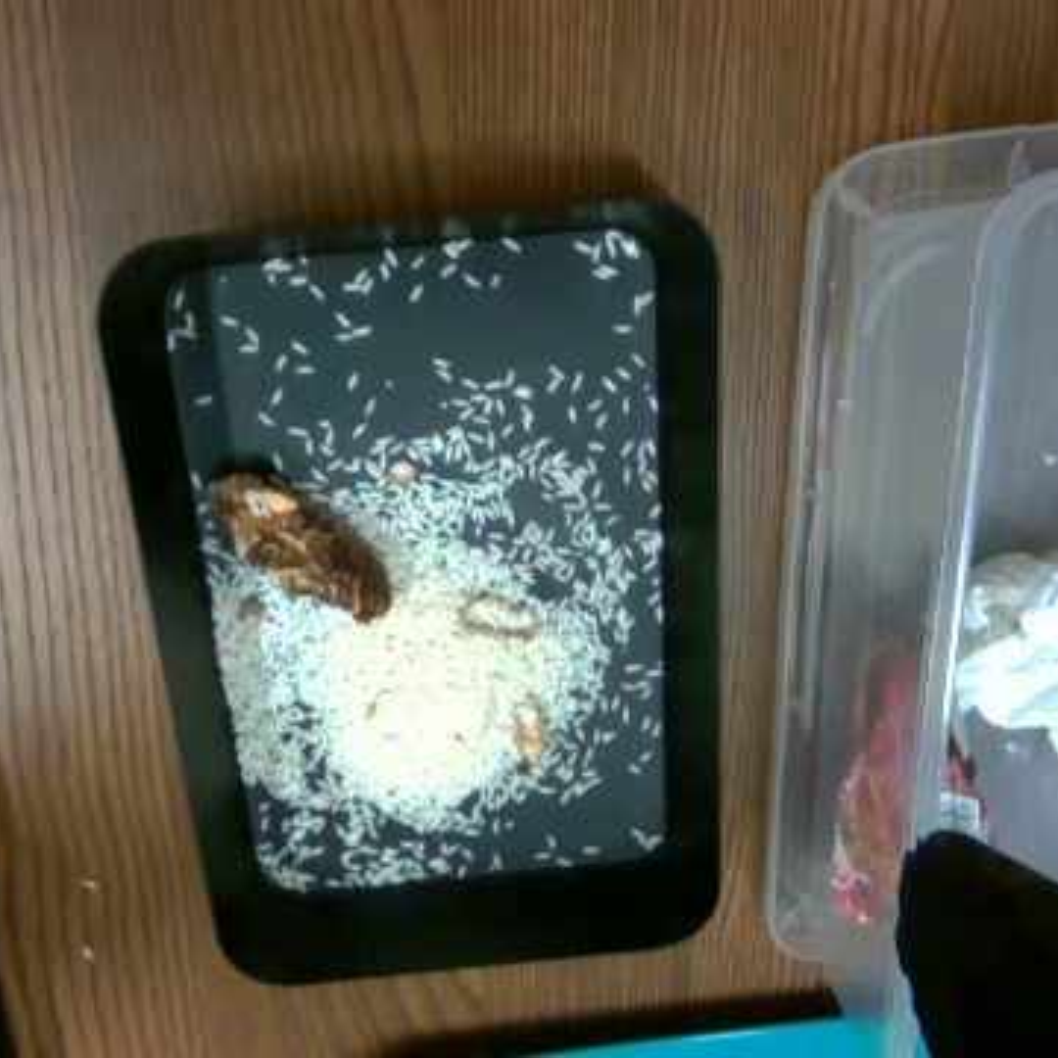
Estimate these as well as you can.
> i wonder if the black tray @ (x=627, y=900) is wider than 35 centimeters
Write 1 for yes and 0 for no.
0
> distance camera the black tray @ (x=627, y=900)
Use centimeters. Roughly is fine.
Roughly 39 centimeters
